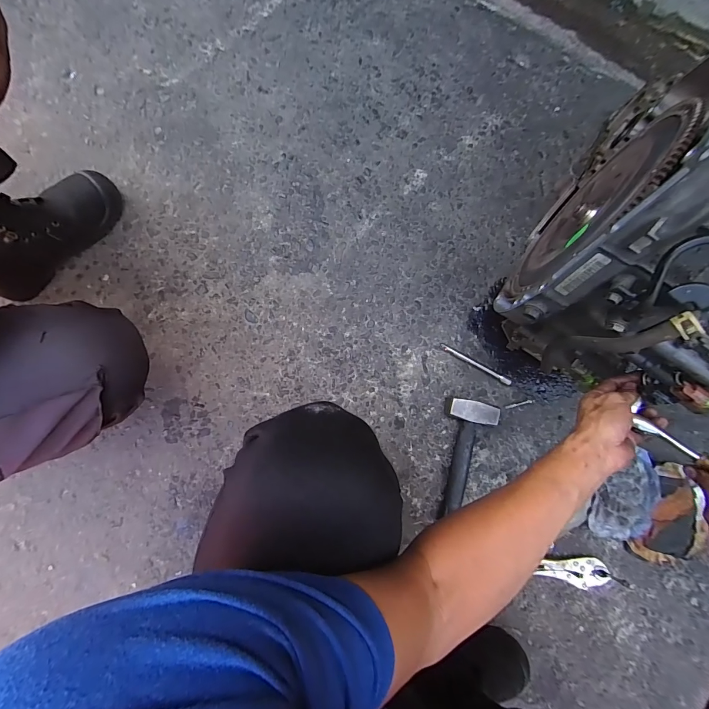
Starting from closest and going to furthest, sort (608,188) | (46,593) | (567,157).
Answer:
(608,188) → (46,593) → (567,157)

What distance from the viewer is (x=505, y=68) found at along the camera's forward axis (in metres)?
0.708

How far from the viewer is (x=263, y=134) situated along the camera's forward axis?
69.3cm

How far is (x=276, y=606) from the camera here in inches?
6.14

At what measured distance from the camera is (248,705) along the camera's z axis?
0.120 metres

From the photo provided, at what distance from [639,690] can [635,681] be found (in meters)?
0.017

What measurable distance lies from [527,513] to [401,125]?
73.4 centimetres

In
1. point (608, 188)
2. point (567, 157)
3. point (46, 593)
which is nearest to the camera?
point (608, 188)

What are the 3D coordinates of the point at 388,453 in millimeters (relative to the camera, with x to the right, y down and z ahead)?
(64, 188, 641)

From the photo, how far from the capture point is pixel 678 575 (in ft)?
2.091

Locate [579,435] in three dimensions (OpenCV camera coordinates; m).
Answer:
(0.266, 0.095, 0.399)

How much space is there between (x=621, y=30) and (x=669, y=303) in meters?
0.880

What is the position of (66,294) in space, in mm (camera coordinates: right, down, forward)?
(-560, -116, 656)

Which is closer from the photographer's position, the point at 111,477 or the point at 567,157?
the point at 111,477

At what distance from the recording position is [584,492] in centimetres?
36.9

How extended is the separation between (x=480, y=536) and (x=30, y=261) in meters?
0.839

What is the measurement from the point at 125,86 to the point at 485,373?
3.064ft

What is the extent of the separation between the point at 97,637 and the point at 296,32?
3.205ft

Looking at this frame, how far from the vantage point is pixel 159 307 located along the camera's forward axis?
657mm

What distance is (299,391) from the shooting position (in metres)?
0.651

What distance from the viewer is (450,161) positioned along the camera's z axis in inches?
27.35

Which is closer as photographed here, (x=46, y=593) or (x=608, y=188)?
(x=608, y=188)

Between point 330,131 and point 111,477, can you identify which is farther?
point 330,131
